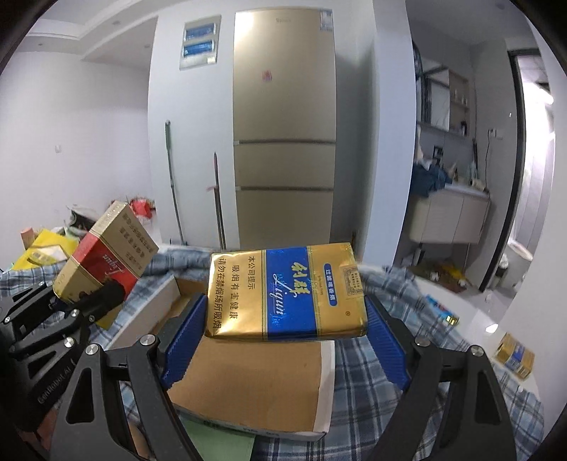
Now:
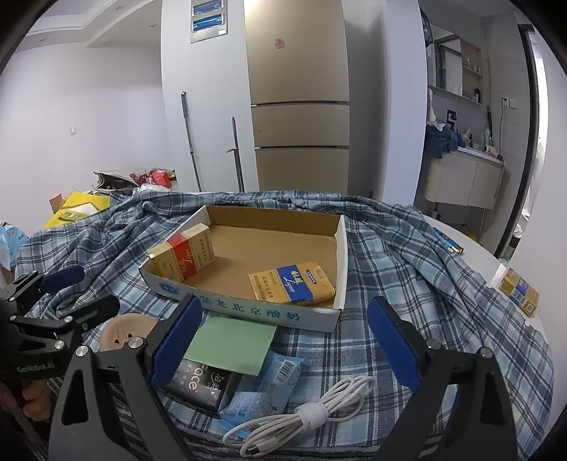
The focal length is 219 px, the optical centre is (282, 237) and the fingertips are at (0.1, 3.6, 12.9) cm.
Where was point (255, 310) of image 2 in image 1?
[230, 425]
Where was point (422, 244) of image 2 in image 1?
[417, 329]
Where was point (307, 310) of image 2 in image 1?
[287, 433]
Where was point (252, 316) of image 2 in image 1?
[227, 426]
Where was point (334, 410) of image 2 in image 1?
out of view
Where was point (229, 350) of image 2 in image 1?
out of view
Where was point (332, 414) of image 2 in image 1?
out of view
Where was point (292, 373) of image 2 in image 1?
out of view
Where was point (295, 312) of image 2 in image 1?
[274, 433]
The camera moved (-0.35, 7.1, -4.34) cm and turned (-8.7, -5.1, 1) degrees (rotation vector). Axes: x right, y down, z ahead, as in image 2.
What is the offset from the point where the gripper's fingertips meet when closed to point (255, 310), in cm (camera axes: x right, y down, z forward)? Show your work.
In image 1: (230, 425)
Lens distortion: too large to triangulate
Depth by eye: about 20.1 cm
Right of the camera: about -2.6 cm
Down from the camera: about 7.0 cm
Offset = (right, down, depth) - fingertips = (-2.6, 7.0, 20.1) - (0.1, 3.6, 12.9) = (-2.7, 3.4, 7.2) cm
Between the fingers? no
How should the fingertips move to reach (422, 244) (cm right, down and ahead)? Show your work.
In image 1: (417, 329)
Lens distortion: too large to triangulate
Depth by eye: about 26.6 cm
Right of the camera: about 20.0 cm
Down from the camera: about 1.1 cm
Offset = (right, down, depth) - fingertips = (20.0, 1.1, 26.6) - (0.1, 3.6, 12.9) = (19.9, -2.5, 13.7) cm
Between the fingers? no
